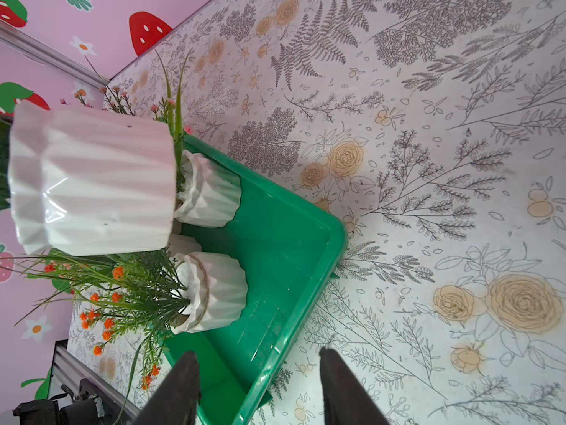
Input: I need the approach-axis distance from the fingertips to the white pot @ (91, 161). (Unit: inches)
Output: 3.2 in along the approach axis.
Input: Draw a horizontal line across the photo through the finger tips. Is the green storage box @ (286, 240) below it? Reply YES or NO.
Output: NO.
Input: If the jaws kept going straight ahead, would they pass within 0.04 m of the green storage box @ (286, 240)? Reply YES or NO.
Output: NO
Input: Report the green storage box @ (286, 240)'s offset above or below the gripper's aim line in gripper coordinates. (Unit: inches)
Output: It's 2.9 in down.
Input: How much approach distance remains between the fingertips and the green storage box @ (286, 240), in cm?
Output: Roughly 21.2 cm.
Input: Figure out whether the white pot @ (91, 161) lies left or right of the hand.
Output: Hmm, left.
